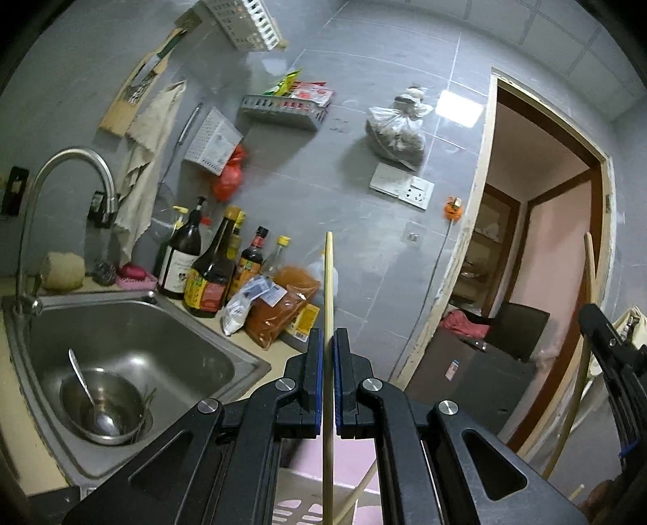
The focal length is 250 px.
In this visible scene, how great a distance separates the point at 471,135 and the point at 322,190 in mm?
525

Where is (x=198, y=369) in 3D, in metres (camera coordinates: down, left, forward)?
(0.201, 0.263, 0.440)

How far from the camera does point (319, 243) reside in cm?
68.2

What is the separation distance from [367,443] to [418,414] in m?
0.328

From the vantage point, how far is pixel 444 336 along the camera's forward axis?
1.262 m

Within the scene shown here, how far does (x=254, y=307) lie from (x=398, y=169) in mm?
532

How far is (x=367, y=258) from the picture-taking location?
0.659 metres

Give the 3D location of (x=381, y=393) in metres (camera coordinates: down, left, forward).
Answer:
(0.040, -0.019, 0.074)

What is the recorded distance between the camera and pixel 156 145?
38.1 centimetres

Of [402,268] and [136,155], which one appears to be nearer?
[136,155]

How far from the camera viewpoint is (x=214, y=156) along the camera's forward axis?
56.1cm

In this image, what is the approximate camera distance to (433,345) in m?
1.348

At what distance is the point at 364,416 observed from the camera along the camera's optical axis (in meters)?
0.069

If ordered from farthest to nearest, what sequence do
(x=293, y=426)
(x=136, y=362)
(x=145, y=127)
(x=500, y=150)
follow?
1. (x=500, y=150)
2. (x=136, y=362)
3. (x=145, y=127)
4. (x=293, y=426)

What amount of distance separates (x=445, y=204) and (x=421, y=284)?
239mm

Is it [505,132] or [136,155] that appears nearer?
[136,155]

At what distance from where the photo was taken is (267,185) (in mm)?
715

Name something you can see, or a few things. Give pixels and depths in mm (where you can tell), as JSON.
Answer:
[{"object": "thin pale wooden chopstick", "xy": [328, 283]}, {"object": "white slotted basket", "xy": [299, 509]}, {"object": "steel sink", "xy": [134, 331], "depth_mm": 423}, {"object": "curved tap", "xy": [72, 153]}]
